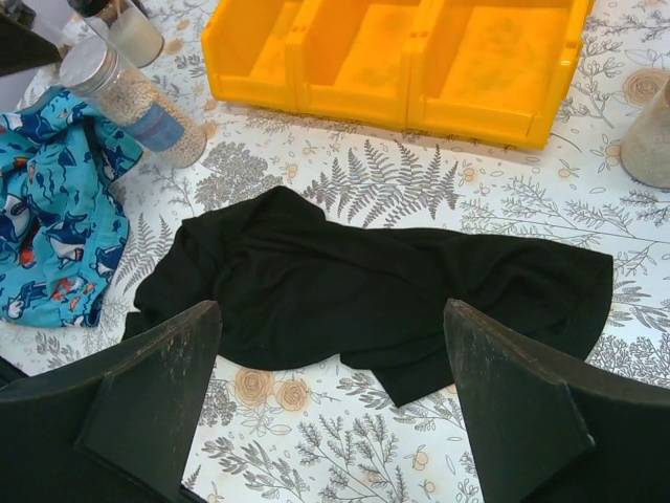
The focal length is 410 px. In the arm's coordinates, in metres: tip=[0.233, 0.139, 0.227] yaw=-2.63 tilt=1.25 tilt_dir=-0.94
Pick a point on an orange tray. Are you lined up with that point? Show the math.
Orange tray: at (483, 68)
Where the gripper would land if lowered straight down: (419, 365)
Offset right in the picture ≈ 0.082 m
Offset up in the picture ≈ 0.281 m
Picture right, in the arm's axes = (cos(yaw), sin(yaw)) = (cos(-2.63), sin(-2.63)) = (-0.872, -0.490)
Picture up, in the arm's axes = (-sin(yaw), cos(yaw)) = (0.490, -0.872)
Move = offset right × picture right + offset up × picture up = 0.082 × (-0.872, -0.490) + 0.281 × (0.490, -0.872) = (0.066, -0.285) m
Goal = tip + move = (0.233, 0.139) + (0.066, -0.285) = (0.299, -0.146) m
Distance to move = √(0.066² + (-0.285)²) = 0.293 m
Lined up (within 0.02 m)? 0.293 ≥ 0.02, so no
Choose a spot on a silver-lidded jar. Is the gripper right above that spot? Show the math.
Silver-lidded jar: at (96, 73)
Where the gripper would land if lowered straight down: (419, 365)
Offset right in the picture ≈ -0.246 m
Offset up in the picture ≈ 0.245 m
Picture right, in the arm's axes = (cos(yaw), sin(yaw)) = (cos(-2.63), sin(-2.63)) = (-0.872, -0.490)
Picture up, in the arm's axes = (-sin(yaw), cos(yaw)) = (0.490, -0.872)
Move = offset right × picture right + offset up × picture up = -0.246 × (-0.872, -0.490) + 0.245 × (0.490, -0.872) = (0.335, -0.093) m
Goal = tip + move = (0.233, 0.139) + (0.335, -0.093) = (0.568, 0.046) m
Distance to move = √(0.335² + (-0.093)²) = 0.348 m
Lined up (within 0.02 m)? 0.348 ≥ 0.02, so no
